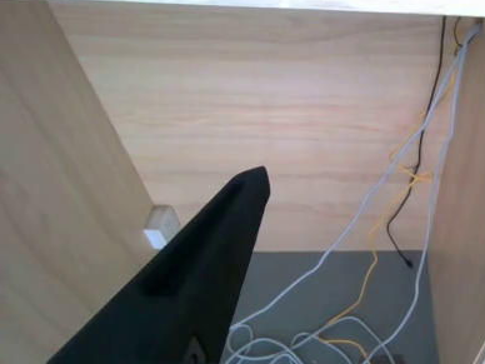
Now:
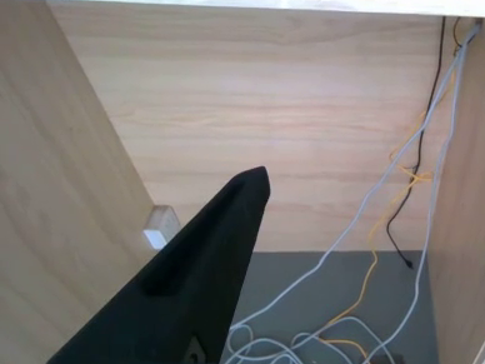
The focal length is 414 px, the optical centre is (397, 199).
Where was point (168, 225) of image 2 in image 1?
[168, 225]
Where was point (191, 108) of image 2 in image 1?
[191, 107]
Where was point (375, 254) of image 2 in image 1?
[375, 254]
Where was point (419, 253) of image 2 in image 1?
[419, 253]
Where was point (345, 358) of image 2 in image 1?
[345, 358]
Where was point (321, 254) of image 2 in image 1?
[321, 254]
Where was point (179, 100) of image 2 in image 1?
[179, 100]
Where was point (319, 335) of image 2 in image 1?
[319, 335]
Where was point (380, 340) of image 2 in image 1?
[380, 340]
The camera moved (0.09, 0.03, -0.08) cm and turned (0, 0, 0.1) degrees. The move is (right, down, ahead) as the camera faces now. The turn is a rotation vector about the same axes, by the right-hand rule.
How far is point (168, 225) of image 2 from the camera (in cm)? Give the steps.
Match in image 1: (168, 225)
Lens distortion: small
Corrected for the turn = (168, 225) rotated by (0, 0, -0.1) degrees = (168, 225)
Shift in x = 168 - 168 = 0 px, too small to triangulate
Estimated depth: about 111.5 cm
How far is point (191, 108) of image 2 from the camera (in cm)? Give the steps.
Match in image 1: (191, 107)
Lens distortion: small
Corrected for the turn = (191, 107) rotated by (0, 0, -0.1) degrees = (191, 107)
Shift in y = 107 - 108 = -1 px, too small to triangulate
Estimated depth: about 90.9 cm
